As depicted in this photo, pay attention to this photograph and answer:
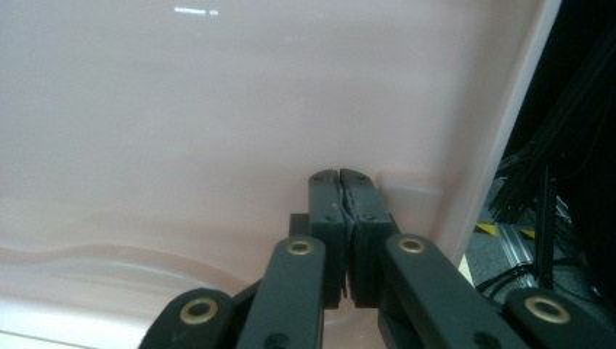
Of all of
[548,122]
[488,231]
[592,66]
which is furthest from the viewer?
[488,231]

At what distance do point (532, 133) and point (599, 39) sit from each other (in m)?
0.321

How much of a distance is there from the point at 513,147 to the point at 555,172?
17.2 centimetres

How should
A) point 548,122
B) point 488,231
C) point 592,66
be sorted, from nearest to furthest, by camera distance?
point 592,66 < point 548,122 < point 488,231

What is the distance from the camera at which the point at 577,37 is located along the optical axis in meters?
0.878

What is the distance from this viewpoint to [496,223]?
1169mm

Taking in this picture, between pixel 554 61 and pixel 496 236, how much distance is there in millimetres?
592

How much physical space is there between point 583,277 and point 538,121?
1.694ft

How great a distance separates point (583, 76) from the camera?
0.865 metres

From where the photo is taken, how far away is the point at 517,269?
100.3cm

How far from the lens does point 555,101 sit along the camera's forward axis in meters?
0.988

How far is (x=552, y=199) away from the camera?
3.291ft

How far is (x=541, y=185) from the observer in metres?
1.018

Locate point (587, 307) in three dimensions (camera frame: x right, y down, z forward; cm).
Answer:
(83.4, 39.6, 93.4)

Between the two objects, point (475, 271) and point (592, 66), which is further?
point (475, 271)

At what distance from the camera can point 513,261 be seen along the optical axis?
1.046 meters

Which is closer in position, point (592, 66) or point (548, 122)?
point (592, 66)

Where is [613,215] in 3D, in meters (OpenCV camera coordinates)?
(0.891, 0.121, 0.914)

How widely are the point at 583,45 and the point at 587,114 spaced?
0.192m

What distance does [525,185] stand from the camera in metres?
1.059

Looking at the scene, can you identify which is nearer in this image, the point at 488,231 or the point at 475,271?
the point at 475,271

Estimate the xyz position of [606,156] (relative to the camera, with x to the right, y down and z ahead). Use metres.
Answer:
(0.912, -0.055, 0.956)

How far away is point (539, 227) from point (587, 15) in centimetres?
62.3
